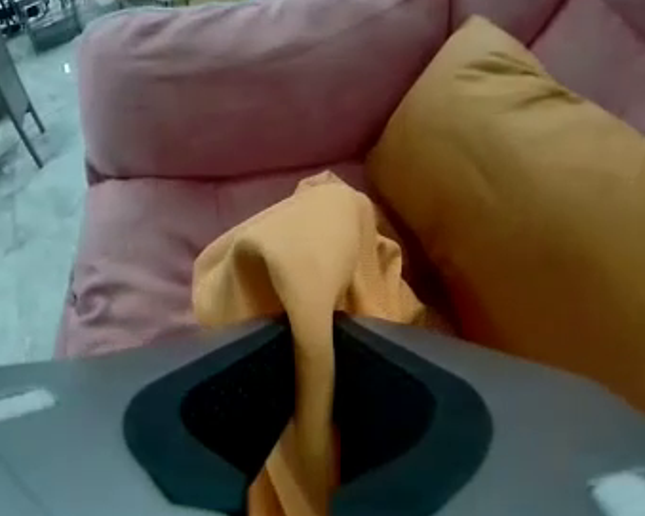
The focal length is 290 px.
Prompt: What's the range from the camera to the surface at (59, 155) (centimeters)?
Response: Approx. 104.6 centimeters.

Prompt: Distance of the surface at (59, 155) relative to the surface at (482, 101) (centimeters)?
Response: Approx. 167.8 centimeters.

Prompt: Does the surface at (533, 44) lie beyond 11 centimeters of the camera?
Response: Yes.

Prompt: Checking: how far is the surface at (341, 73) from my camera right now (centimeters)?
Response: Approx. 22.8 centimeters.

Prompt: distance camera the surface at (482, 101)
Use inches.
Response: Approx. 6.5 inches.

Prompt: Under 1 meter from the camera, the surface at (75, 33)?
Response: No.

